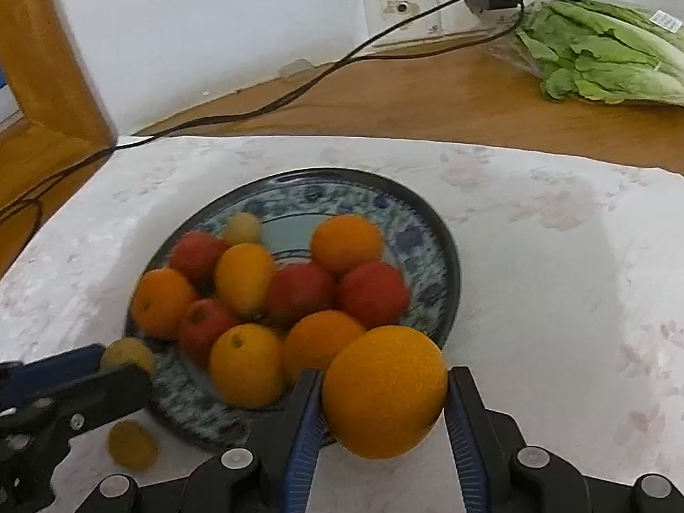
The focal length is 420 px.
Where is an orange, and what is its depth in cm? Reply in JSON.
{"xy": [385, 387], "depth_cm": 10.4}
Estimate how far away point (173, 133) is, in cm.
38.3
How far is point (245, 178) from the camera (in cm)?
30.1
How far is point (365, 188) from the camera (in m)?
0.242
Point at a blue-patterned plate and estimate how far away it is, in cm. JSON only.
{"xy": [291, 203], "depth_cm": 25.1}
